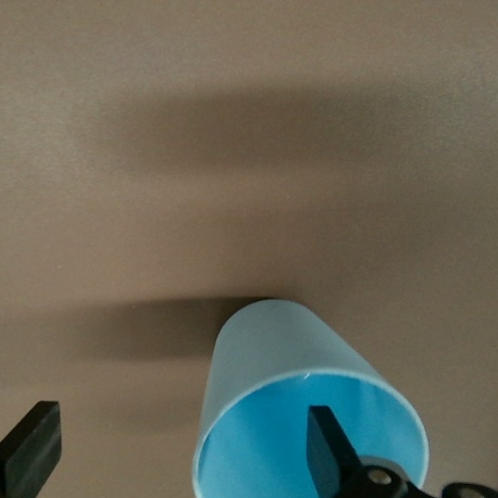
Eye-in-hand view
Prompt: What left-right shift would put the TCP in line with the cup at (288, 364)?
Response: It's 0.035 metres to the right.

Prompt: Per the end effector's camera, does it need to go up or down to point at the cup at (288, 364)?
Response: Should be up.

Prompt: Camera-to-cup at (288, 364) range?
Response: The depth is 0.135 metres.

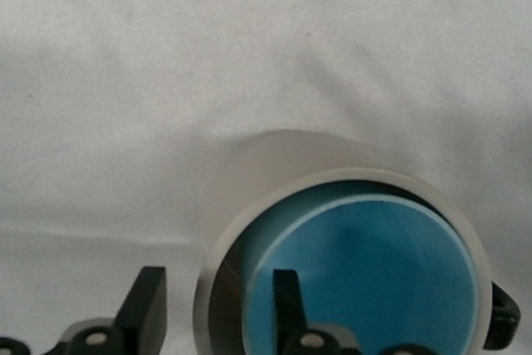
Prompt: What left-right shift would put the TCP in line with the cream round mug at (261, 189)?
Response: It's 0.014 metres to the right.

Prompt: Per the end effector's camera, does it need to go up or down to point at the cream round mug at (261, 189)?
Response: Should be up.

Prompt: Camera-to-small light-blue tapered cup at (364, 279) range?
Response: The depth is 0.215 metres.

